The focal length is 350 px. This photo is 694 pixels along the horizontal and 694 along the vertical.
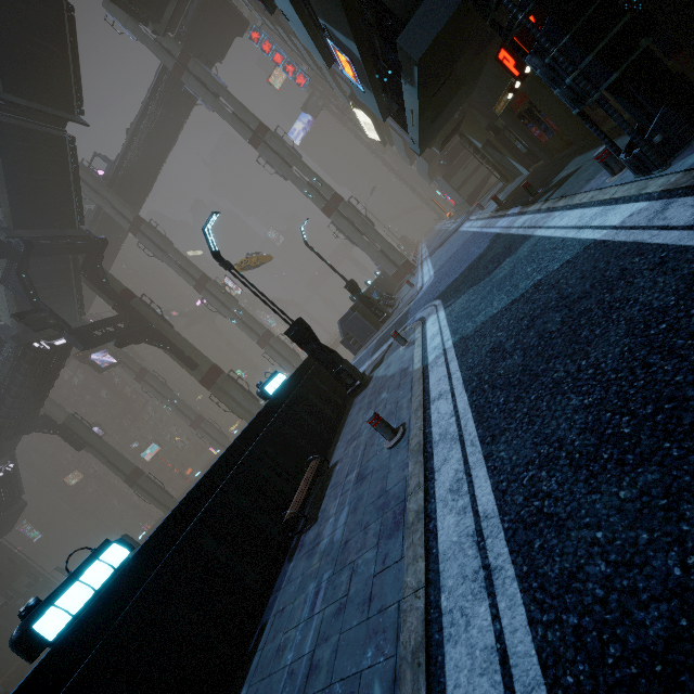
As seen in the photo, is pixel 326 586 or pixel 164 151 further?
pixel 164 151

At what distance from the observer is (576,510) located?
2.38m

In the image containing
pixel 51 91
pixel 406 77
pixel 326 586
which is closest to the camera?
pixel 326 586

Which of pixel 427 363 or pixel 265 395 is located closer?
pixel 427 363

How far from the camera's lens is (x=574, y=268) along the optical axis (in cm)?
513

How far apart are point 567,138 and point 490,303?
28.1ft

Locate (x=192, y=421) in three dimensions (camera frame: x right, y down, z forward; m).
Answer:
(-19.45, 9.35, 43.69)

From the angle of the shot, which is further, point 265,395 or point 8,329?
point 8,329

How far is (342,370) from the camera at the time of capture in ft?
35.3

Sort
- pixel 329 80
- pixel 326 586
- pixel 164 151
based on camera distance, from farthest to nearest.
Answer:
pixel 164 151 > pixel 329 80 > pixel 326 586

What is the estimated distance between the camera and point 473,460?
146 inches

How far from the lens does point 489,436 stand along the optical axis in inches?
149

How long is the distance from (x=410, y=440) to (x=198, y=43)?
43257mm

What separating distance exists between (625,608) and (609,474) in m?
0.84

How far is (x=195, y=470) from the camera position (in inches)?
2879

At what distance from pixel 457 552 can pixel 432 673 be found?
2.76 ft

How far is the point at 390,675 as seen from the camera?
2.62 m

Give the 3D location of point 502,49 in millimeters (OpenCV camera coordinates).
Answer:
(4201, -8035, 9367)

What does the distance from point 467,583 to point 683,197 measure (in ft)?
16.5

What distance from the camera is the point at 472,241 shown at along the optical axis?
15234mm

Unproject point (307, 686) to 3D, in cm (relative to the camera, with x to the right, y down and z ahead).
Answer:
(-37, 318, 325)

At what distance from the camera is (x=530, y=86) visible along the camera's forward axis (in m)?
10.3

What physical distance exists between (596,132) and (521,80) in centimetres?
536
